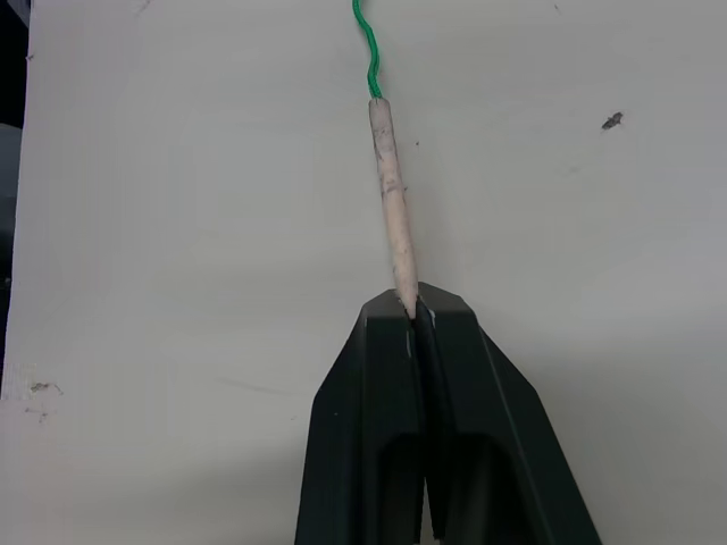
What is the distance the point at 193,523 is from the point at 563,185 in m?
0.113

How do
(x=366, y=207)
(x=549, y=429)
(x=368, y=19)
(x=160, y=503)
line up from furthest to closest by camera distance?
1. (x=368, y=19)
2. (x=366, y=207)
3. (x=160, y=503)
4. (x=549, y=429)

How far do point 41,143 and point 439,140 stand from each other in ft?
0.381

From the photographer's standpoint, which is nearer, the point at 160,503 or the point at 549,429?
the point at 549,429

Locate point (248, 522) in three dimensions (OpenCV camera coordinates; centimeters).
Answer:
(-2.3, 5.0, 8.7)

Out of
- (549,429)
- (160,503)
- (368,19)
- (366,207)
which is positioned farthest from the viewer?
(368,19)

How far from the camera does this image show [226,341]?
10.2cm

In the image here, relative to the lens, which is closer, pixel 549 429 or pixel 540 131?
pixel 549 429

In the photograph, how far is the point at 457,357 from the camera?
0.068m

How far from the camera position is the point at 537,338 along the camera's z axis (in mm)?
96

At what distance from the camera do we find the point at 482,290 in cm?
10.1

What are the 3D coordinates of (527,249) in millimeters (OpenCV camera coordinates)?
(39, -5, 105)

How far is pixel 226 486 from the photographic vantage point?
0.090 metres

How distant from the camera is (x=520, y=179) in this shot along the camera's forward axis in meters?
0.112

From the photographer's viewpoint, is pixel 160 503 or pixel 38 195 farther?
pixel 38 195

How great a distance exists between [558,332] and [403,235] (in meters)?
0.040

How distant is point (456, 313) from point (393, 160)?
0.048 meters

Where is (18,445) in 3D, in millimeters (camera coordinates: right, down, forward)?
(-76, 39, 96)

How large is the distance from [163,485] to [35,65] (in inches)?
5.49

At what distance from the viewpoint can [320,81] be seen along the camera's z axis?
12.8cm

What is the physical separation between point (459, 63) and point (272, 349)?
0.314 ft

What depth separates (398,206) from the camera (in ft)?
0.337

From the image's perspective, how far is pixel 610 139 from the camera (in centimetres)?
11.7
